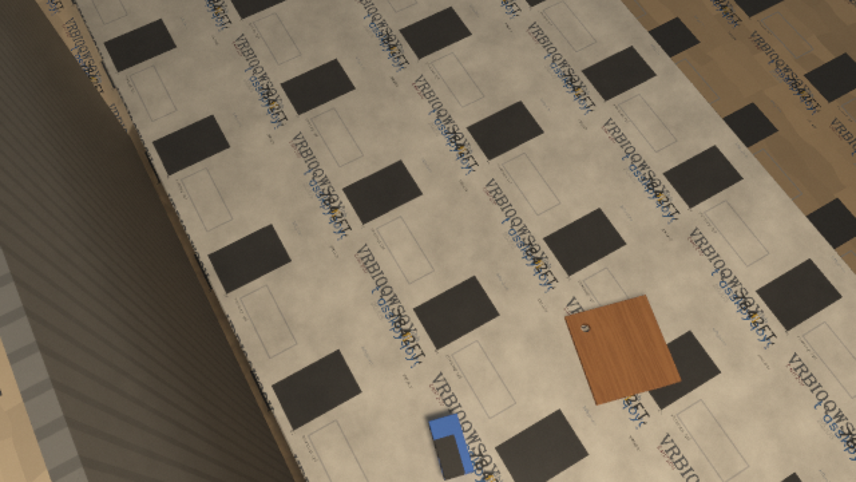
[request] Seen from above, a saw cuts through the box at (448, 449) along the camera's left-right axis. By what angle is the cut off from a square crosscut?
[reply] approx. 16°
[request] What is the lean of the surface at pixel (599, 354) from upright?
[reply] approx. 90°
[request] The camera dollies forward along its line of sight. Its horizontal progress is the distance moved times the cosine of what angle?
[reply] approx. 66°
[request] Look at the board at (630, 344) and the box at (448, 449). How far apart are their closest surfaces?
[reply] approx. 17.5 centimetres
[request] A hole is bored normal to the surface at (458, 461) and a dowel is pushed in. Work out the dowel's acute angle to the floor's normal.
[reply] approx. 0°
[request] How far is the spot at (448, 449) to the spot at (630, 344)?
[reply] approx. 27.5 centimetres
